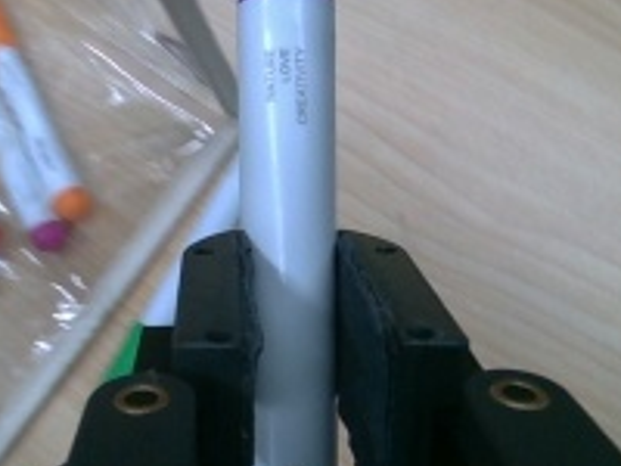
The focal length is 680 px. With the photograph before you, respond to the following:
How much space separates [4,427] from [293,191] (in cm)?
21.3

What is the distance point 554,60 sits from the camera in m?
0.300

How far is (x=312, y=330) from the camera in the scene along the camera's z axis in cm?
10.1

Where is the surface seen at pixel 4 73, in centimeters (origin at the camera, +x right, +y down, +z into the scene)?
(-13.7, -7.2, 28.9)

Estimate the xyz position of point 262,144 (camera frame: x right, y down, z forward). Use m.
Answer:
(-0.008, -0.014, 0.107)

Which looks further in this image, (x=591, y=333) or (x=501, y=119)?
(x=501, y=119)

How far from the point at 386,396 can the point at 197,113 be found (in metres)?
0.239

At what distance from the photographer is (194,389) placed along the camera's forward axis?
0.244 ft

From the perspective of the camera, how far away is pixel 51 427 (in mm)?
263

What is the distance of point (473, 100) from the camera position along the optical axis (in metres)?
0.297

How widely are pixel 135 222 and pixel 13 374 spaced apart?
8.1 cm

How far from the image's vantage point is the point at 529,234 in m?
0.280

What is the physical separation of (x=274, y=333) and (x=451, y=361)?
0.105 ft

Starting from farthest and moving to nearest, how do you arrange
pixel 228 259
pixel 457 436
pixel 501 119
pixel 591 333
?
pixel 501 119 → pixel 591 333 → pixel 228 259 → pixel 457 436

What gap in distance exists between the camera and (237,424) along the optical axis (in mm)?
75

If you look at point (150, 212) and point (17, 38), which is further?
point (17, 38)

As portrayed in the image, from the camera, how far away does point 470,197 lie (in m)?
0.285

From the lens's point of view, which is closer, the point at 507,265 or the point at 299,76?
the point at 299,76

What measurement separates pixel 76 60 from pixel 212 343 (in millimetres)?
269

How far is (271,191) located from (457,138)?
0.658ft

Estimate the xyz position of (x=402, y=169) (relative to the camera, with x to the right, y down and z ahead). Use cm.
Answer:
(3.7, -2.7, 28.9)

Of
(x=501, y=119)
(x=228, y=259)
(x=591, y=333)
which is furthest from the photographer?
(x=501, y=119)

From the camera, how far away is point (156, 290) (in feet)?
0.897
